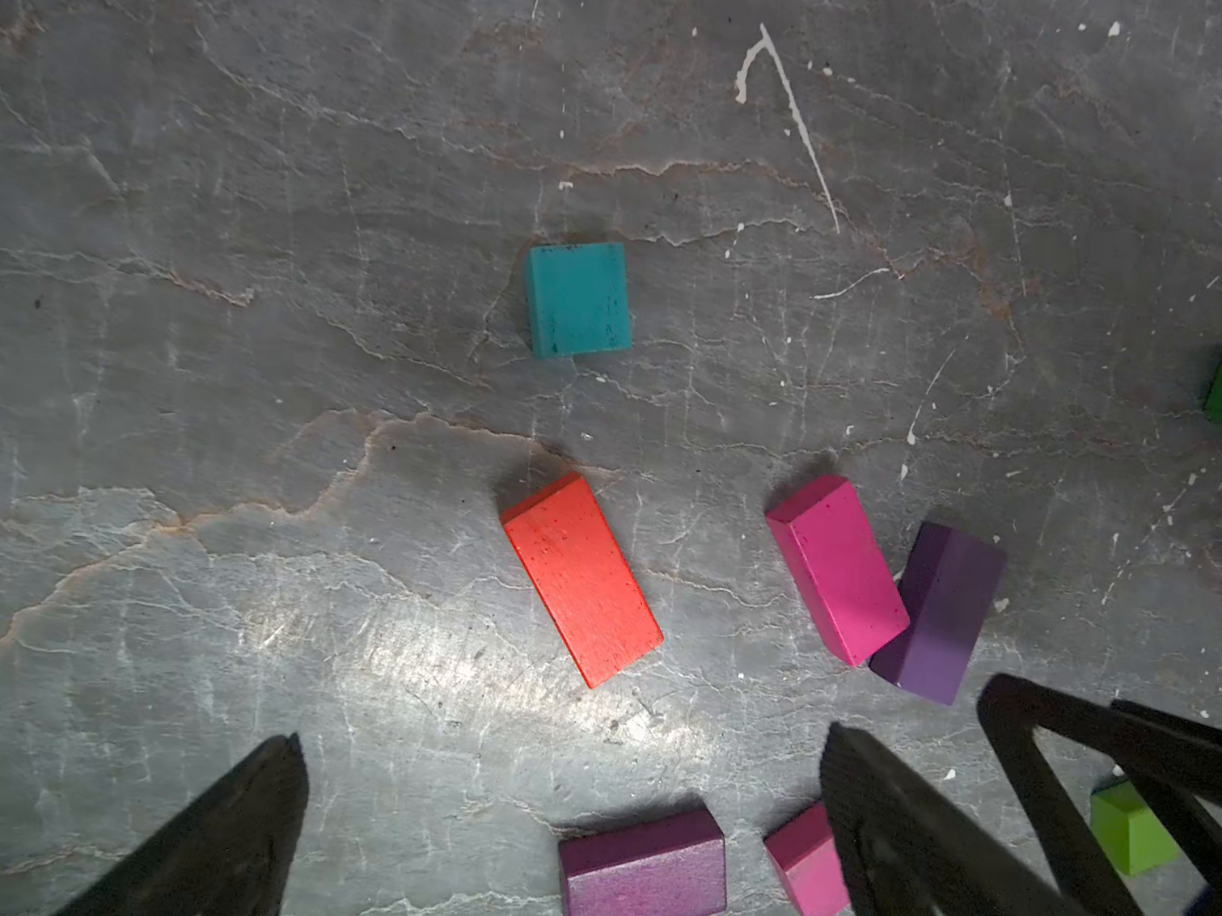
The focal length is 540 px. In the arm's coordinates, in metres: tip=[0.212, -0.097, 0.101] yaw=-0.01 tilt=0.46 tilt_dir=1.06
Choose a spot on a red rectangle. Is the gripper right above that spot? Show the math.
Red rectangle: pixel (581, 580)
Spot straight below the gripper: (502, 604)
Gap right in the picture ≈ 0.023 m
Gap up in the picture ≈ 0.010 m
Picture right, in the arm's axes = (cos(yaw), sin(yaw)) = (cos(-0.01), sin(-0.01)) = (1.000, -0.010)
Picture up, in the arm's axes = (-sin(yaw), cos(yaw)) = (0.010, 1.000)
Move = gap right * picture right + gap up * picture up = 0.023 * (1.000, -0.010) + 0.010 * (0.010, 1.000) = (0.023, 0.010) m
Target = tip + move = (0.212, -0.097) + (0.023, 0.010) = (0.235, -0.087) m
Length of the move = sqrt(0.023^2 + 0.010^2) = 0.025 m
Lined up (within 0.02 m)? 0.025 >= 0.02, so no
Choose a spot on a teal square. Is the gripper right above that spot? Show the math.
Teal square: pixel (578, 297)
Spot straight below the gripper: (502, 604)
Gap right in the picture ≈ 0.022 m
Gap up in the picture ≈ 0.093 m
Picture right, in the arm's axes = (cos(yaw), sin(yaw)) = (cos(-0.01), sin(-0.01)) = (1.000, -0.010)
Picture up, in the arm's axes = (-sin(yaw), cos(yaw)) = (0.010, 1.000)
Move = gap right * picture right + gap up * picture up = 0.022 * (1.000, -0.010) + 0.093 * (0.010, 1.000) = (0.023, 0.093) m
Target = tip + move = (0.212, -0.097) + (0.023, 0.093) = (0.235, -0.004) m
Length of the move = sqrt(0.023^2 + 0.093^2) = 0.096 m
Lined up (within 0.02 m)? 0.096 >= 0.02, so no
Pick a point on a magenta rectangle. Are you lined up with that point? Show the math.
Magenta rectangle: pixel (837, 567)
Spot straight below the gripper: (502, 604)
Gap right in the picture ≈ 0.118 m
Gap up in the picture ≈ 0.008 m
Picture right, in the arm's axes = (cos(yaw), sin(yaw)) = (cos(-0.01), sin(-0.01)) = (1.000, -0.010)
Picture up, in the arm's axes = (-sin(yaw), cos(yaw)) = (0.010, 1.000)
Move = gap right * picture right + gap up * picture up = 0.118 * (1.000, -0.010) + 0.008 * (0.010, 1.000) = (0.118, 0.007) m
Target = tip + move = (0.212, -0.097) + (0.118, 0.007) = (0.330, -0.090) m
Length of the move = sqrt(0.118^2 + 0.007^2) = 0.118 m
Lined up (within 0.02 m)? 0.118 >= 0.02, so no
